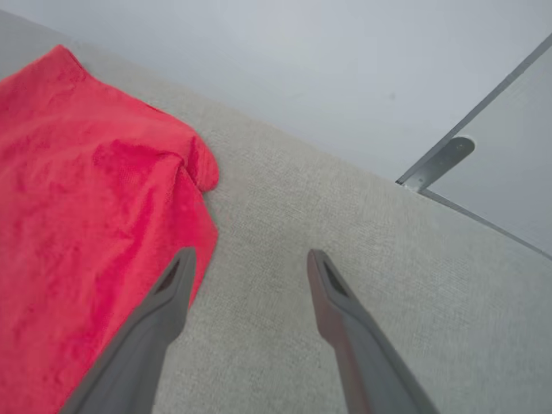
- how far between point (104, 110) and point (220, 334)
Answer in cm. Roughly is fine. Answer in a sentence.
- The direct distance between point (104, 110) and point (220, 334) works out to 24 centimeters.
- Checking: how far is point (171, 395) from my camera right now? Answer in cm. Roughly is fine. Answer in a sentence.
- Seen from the camera, point (171, 395) lies at a depth of 19 centimeters.
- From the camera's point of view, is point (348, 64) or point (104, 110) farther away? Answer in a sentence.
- Comparing point (348, 64) and point (104, 110), the more distant object is point (348, 64).
